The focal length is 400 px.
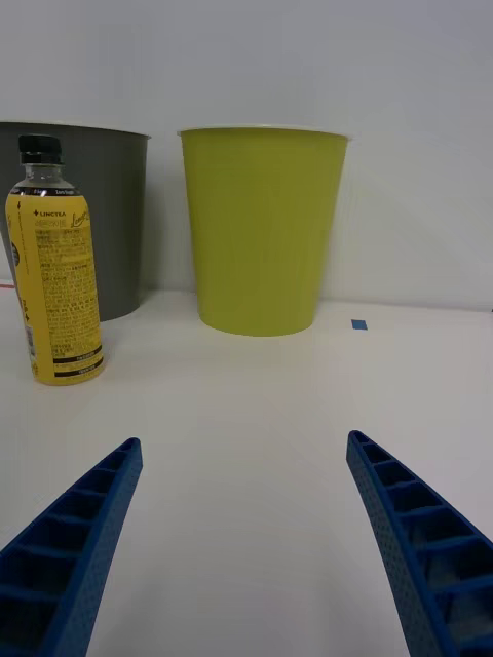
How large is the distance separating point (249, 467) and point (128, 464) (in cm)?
15.4

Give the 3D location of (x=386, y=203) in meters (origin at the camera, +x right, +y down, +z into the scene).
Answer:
(0.205, -0.182, 0.581)

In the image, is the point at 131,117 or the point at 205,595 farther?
the point at 131,117

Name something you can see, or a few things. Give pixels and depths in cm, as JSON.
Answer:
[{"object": "light green bin", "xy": [263, 231], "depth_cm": 43.6}, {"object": "gray bin", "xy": [113, 225], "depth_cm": 48.3}, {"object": "yellow plastic bottle", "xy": [52, 277], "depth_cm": 32.3}]

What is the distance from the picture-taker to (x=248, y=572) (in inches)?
7.78

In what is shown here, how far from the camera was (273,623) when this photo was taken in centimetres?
17.5

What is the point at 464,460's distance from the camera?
0.283 m

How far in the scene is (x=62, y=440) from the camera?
11.37 inches

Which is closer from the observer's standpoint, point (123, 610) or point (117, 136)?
point (123, 610)

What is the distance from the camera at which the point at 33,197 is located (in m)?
0.301

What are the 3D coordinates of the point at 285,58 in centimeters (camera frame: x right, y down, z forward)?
(5.2, -35.7, 52.4)

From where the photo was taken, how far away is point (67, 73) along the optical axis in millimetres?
558

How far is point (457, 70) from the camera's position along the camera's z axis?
509 mm

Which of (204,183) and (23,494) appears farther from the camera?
(204,183)

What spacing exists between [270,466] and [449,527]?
177 millimetres

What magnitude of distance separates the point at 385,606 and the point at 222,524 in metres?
0.090

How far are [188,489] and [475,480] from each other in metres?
0.188

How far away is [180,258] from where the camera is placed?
2.137 feet
